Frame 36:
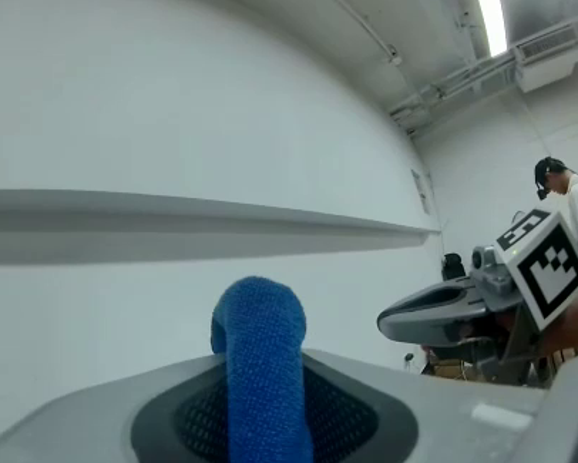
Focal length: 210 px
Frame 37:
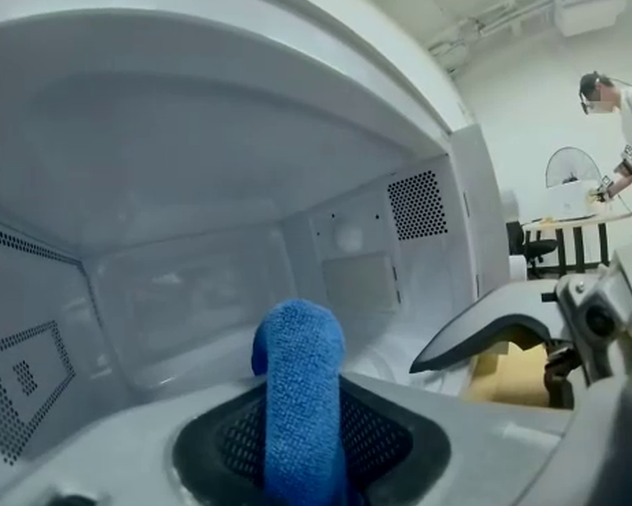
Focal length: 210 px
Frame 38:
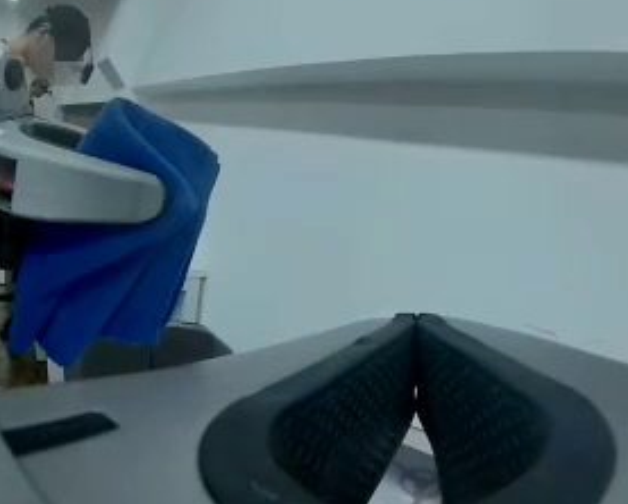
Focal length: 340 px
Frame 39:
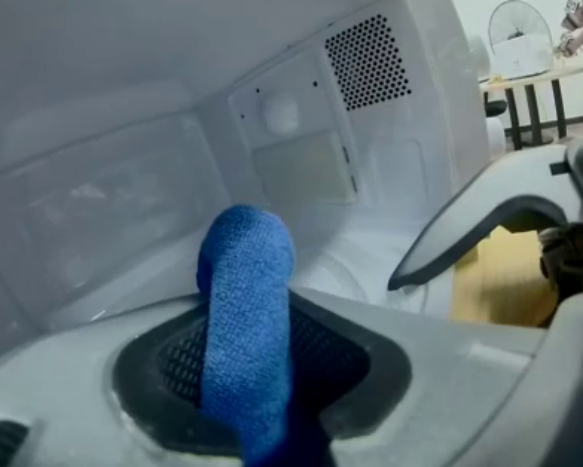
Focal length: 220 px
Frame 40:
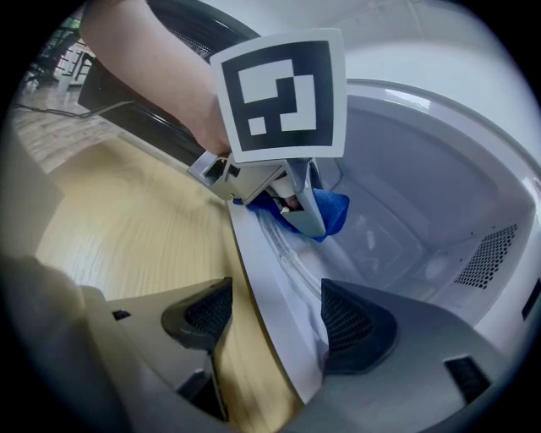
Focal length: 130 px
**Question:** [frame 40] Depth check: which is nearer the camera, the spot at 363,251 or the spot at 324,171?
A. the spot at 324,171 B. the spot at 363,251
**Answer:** B. the spot at 363,251

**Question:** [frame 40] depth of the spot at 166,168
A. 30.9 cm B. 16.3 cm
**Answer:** B. 16.3 cm

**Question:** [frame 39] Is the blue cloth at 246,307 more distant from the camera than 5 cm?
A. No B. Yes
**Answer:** B. Yes

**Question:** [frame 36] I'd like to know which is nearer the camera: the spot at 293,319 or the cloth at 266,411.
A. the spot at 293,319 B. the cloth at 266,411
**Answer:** B. the cloth at 266,411

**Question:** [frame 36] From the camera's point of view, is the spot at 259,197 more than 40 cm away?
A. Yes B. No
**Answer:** A. Yes

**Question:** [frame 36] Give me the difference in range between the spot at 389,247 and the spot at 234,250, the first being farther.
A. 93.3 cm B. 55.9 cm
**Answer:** A. 93.3 cm

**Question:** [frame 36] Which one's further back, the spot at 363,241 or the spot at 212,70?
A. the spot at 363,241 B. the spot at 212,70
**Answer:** A. the spot at 363,241

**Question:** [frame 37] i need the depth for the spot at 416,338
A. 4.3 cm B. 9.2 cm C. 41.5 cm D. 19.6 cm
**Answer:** D. 19.6 cm

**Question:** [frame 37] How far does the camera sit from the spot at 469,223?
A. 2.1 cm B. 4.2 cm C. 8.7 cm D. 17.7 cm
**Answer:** D. 17.7 cm

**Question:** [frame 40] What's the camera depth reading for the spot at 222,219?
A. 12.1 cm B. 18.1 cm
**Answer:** B. 18.1 cm

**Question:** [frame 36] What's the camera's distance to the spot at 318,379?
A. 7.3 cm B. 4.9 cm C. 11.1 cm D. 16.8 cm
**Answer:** A. 7.3 cm

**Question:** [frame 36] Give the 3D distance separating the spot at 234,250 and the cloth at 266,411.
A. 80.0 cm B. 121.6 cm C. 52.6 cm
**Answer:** A. 80.0 cm

